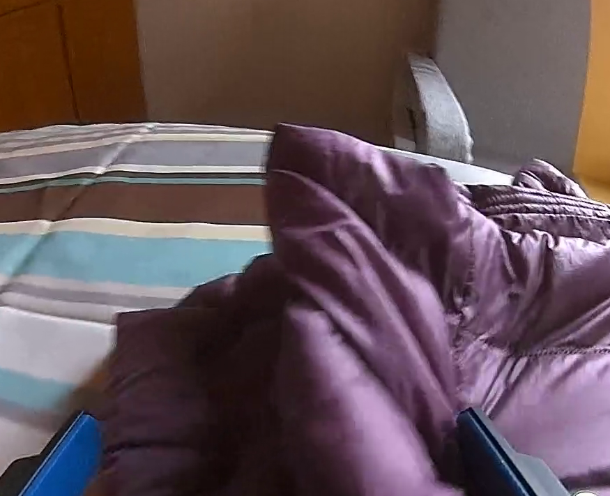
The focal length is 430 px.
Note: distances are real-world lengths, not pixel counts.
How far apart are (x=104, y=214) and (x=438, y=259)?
0.230m

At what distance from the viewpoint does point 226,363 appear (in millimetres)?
130

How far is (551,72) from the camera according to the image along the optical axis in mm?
813

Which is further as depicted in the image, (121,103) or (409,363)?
(121,103)

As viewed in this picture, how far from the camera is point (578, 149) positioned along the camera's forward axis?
0.866 meters

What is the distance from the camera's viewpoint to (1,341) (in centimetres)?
18.1

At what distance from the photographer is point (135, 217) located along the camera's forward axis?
268 mm

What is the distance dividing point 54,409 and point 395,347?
14.8cm

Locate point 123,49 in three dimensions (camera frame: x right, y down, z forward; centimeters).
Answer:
(-59.6, -69.3, 125.5)

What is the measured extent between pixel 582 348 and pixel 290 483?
11.8cm

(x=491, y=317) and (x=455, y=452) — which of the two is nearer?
(x=455, y=452)

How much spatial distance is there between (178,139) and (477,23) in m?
0.789

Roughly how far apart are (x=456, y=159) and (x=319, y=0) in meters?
0.887

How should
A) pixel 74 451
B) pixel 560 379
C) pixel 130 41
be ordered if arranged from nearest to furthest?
pixel 74 451
pixel 560 379
pixel 130 41

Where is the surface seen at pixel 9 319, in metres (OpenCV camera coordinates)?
(-0.163, 0.036, 0.193)

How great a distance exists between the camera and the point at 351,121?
4.385ft

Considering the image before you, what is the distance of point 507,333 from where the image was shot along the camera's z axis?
135 mm

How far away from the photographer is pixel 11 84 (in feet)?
2.687

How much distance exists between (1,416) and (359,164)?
0.603 ft

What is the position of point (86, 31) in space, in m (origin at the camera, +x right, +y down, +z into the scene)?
(-0.631, -0.670, 1.047)

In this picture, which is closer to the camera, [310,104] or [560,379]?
[560,379]

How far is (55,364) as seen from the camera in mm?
172

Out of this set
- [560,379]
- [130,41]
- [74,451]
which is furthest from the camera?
[130,41]
